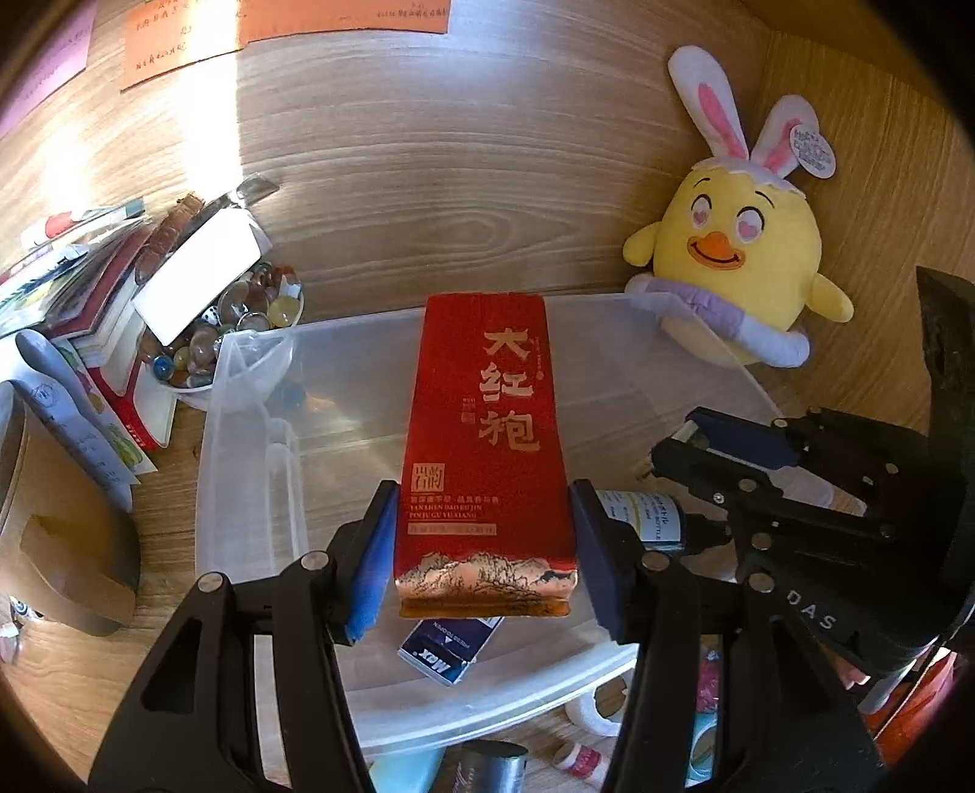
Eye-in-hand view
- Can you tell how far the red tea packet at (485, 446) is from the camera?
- 12.3cm.
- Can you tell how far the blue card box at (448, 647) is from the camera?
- 12.7cm.
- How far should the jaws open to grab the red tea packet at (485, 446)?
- 5.2cm.
